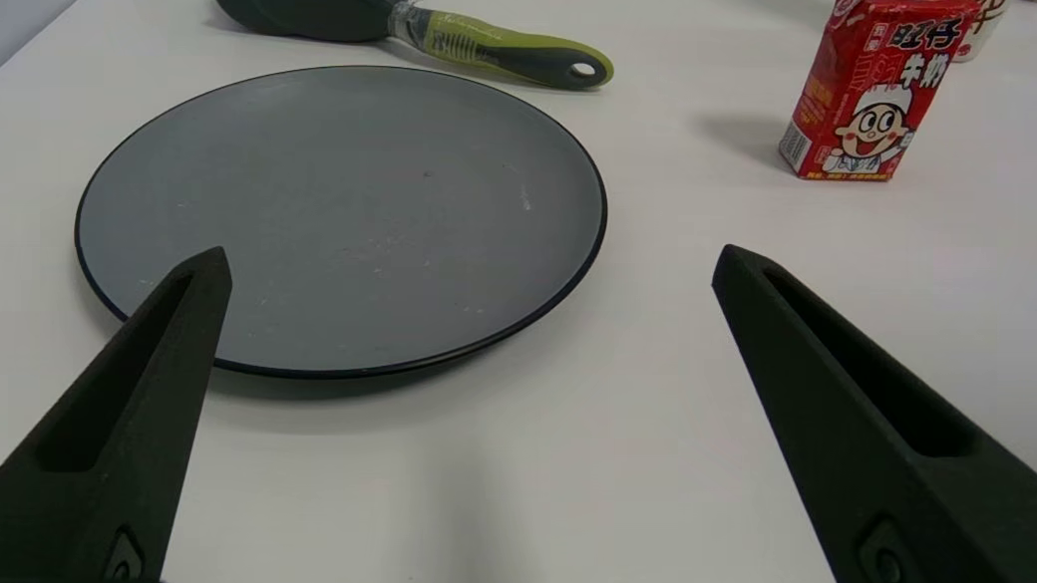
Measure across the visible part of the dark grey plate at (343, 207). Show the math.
Real size ≈ 21.4 cm
Opposite edges: (75, 222), (607, 222)
Size in the image = 607 − 75 = 532 px
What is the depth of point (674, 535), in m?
0.186
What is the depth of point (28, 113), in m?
0.368
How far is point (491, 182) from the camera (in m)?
0.305
